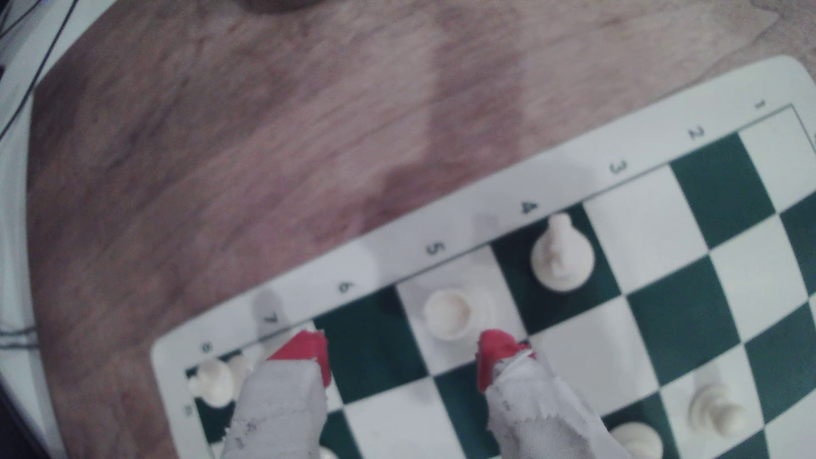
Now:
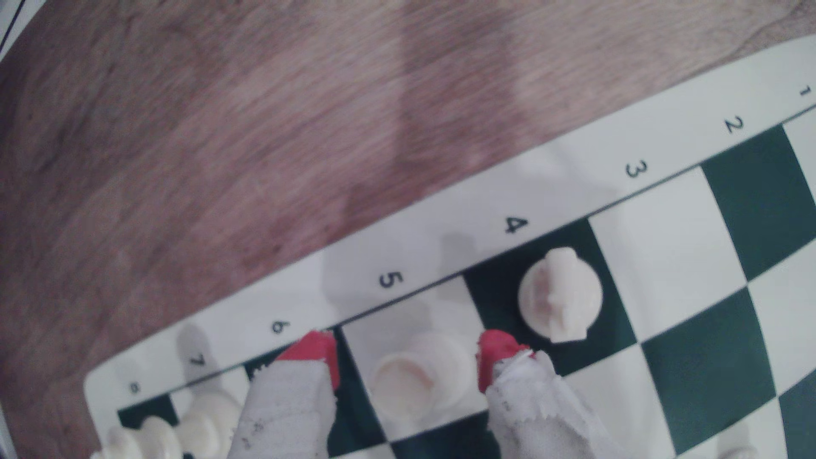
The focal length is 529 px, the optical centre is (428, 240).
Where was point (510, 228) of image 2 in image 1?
[524, 210]
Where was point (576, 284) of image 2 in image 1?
[569, 234]
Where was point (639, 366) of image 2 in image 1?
[625, 314]
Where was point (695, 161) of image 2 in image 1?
[664, 161]
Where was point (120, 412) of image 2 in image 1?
[188, 371]
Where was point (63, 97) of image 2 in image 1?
[133, 104]
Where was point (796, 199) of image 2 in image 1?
[749, 188]
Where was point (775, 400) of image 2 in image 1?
[741, 347]
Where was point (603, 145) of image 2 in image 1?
[593, 149]
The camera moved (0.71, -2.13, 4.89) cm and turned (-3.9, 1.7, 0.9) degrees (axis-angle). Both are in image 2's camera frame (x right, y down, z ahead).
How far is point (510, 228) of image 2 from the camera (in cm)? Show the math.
Match in image 1: (524, 210)
Lens distortion: small
With the camera's turn undone = (524, 210) rotated by (3.9, -1.7, -0.9) degrees = (508, 173)
Shift in y = 173 - 228 = -55 px
Pixels from centre = 173 - 240 = -67 px
Depth = (focal length * move down - pixels from centre * move ahead) / shift = (529 * (-2.13) - (-67) * 4.89) / (-55) = (-1126.77 - (-327.63)) / (-55) = -799.14 / (-55) = 14.5 cm
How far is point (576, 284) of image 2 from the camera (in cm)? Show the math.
Match in image 1: (569, 234)
Lens distortion: small
With the camera's turn undone = (569, 234) rotated by (3.9, -1.7, -0.9) degrees = (552, 196)
Shift in y = 196 - 284 = -88 px
Pixels from centre = 196 - 240 = -44 px
Depth = (focal length * move down - pixels from centre * move ahead) / shift = (529 * (-2.13) - (-44) * 4.89) / (-88) = (-1126.77 - (-215.16)) / (-88) = -911.61 / (-88) = 10.4 cm
